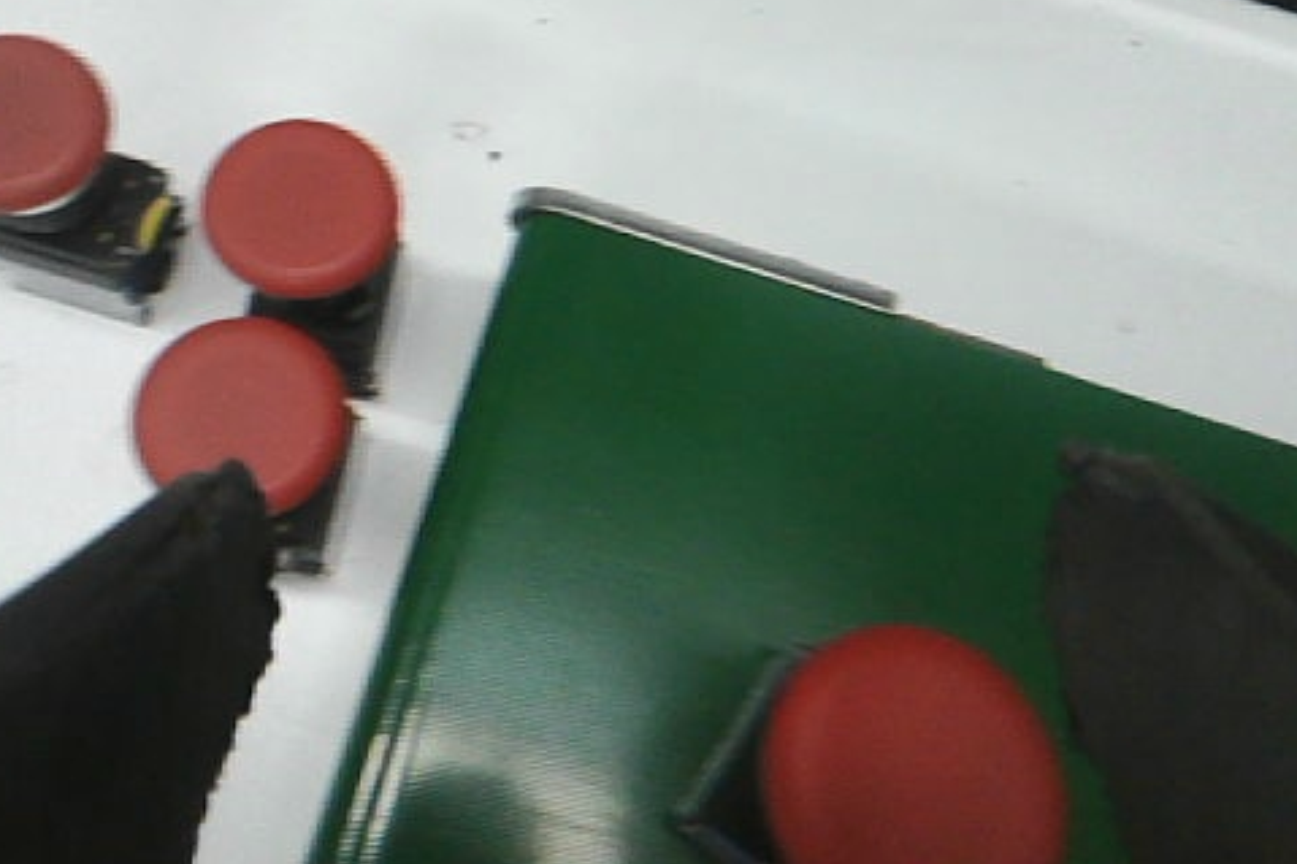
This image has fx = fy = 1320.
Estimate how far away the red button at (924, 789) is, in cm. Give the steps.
Physical size: about 3.8 cm
Edges: (764, 789), (1065, 789)
Size in pixels = 1065 - 764 = 301 px
Depth = focal length * physical size / size in pixels = 1320 * 3.8 / 301 = 16.7 cm
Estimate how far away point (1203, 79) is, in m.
0.387
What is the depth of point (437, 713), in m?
0.232
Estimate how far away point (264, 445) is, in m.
0.241
